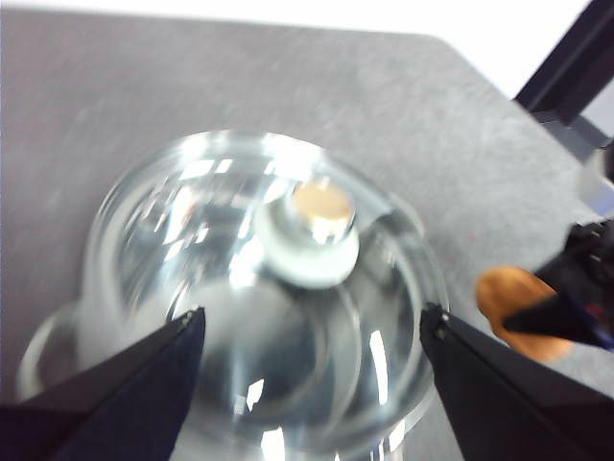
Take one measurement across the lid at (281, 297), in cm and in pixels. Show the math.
Physical size ≈ 22.1 cm
Opposite edges: (84, 282), (421, 309)
Size in the image = √((421 - 84)² + (309 - 282)²) = 338 px
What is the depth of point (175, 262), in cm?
33.7
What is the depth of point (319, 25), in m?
0.869
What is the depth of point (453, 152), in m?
0.742
